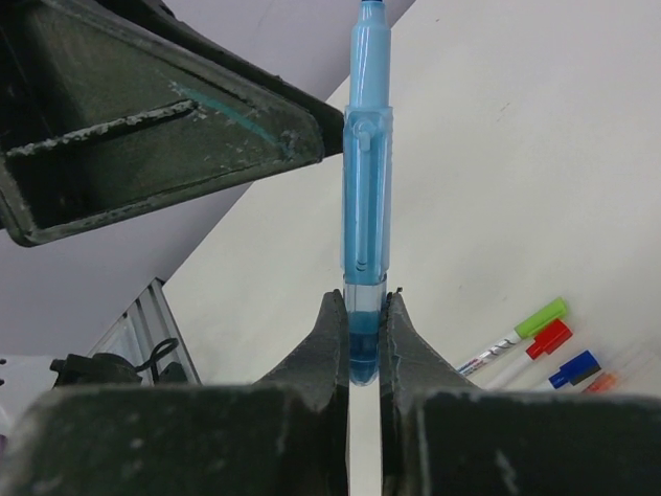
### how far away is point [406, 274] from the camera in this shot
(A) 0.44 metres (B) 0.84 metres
A

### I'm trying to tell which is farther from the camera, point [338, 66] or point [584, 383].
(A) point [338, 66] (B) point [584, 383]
A

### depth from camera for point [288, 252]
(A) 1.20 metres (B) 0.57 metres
B

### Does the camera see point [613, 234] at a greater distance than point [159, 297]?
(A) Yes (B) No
B

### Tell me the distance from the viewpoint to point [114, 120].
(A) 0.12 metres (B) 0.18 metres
A

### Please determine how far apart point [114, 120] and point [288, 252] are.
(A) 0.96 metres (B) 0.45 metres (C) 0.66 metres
B

